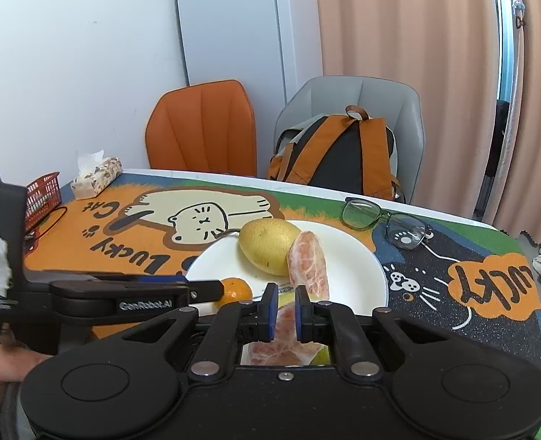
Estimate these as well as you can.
**How far from the camera would you say point (386, 222) is? Tell me briefly.**
The distance between the lens and point (386, 222) is 0.372 m.

**Could you estimate how far point (223, 222) is from the camera? Answer in a sentence.**
Seen from the camera, point (223, 222) lies at a depth of 0.426 m.

**I want to know how far point (382, 61) is from the camera. Answer in a sentence.**
From where the picture was taken, point (382, 61) is about 1.118 m away.

**please estimate depth for point (229, 198)
Answer in a sentence.**
In this image, the depth of point (229, 198) is roughly 0.487 m.

**Could you estimate how far point (107, 307) is from the camera? Tell me briefly.**
The picture puts point (107, 307) at a depth of 0.117 m.

**how far is point (223, 222) from point (229, 198) in real life
Answer in a sentence.**
The vector from point (229, 198) to point (223, 222) has a length of 0.074 m.

**farther from camera: point (232, 68) or point (239, 238)? Answer in a sentence.**
Of the two, point (232, 68) and point (239, 238), the farther is point (232, 68).

**What is the true 3D distance from point (232, 68) to point (382, 61)? Tell me briefly.**
The distance separating point (232, 68) and point (382, 61) is roughly 0.746 m.

